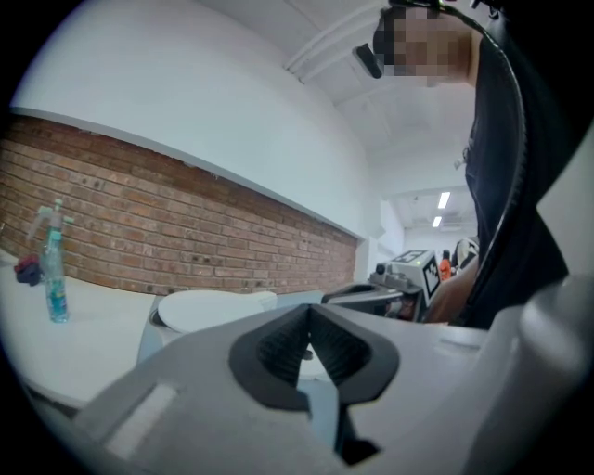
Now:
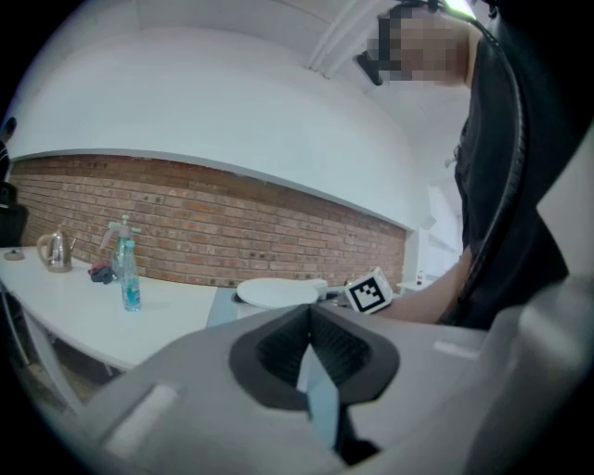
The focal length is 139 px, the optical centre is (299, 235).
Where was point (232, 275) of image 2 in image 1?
[172, 281]
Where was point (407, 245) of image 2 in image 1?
[358, 252]
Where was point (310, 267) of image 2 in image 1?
[261, 274]
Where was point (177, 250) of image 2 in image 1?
[111, 247]
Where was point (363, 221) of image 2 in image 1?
[317, 228]
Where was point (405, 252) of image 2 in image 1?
[355, 259]
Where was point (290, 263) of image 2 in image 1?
[238, 269]
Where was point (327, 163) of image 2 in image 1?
[286, 166]
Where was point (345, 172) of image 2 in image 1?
[304, 177]
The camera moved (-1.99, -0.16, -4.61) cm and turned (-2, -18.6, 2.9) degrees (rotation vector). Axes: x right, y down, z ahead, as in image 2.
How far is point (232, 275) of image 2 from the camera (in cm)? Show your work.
Same point in image 1: (172, 281)
Lens distortion: too large to triangulate
Depth by eye ≈ 74.1 cm
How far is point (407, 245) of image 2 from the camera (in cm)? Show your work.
Same point in image 1: (358, 252)
Lens distortion: too large to triangulate
Depth by eye ≈ 160.9 cm
